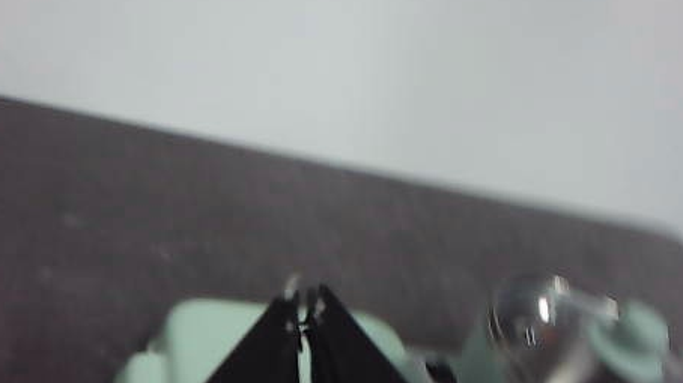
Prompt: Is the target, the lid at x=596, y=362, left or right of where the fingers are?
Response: Right.

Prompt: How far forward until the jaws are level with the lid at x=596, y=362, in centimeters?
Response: ~24.5 cm.

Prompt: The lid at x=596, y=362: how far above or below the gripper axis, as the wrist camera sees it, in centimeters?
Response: 20.2 cm down.

